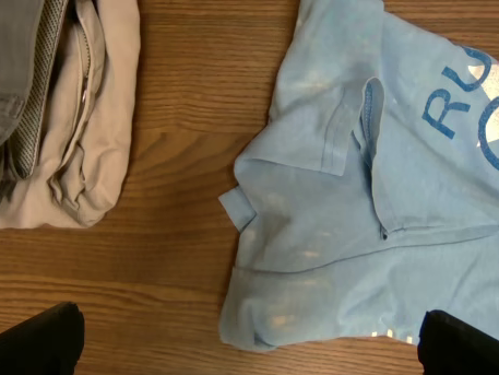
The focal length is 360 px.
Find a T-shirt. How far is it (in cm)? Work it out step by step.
Location: (411, 208)
Opposite edges: (408, 342), (420, 29)
Span in the image = √((420 - 408)² + (342 - 29)²) = 313 px
True span ≈ 22.5 cm
Depth = focal length × true span / span in the image = 360 × 22.5 / 313 = 25.9 cm
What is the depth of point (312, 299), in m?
0.255
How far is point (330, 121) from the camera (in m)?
0.244
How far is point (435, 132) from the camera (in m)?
0.253
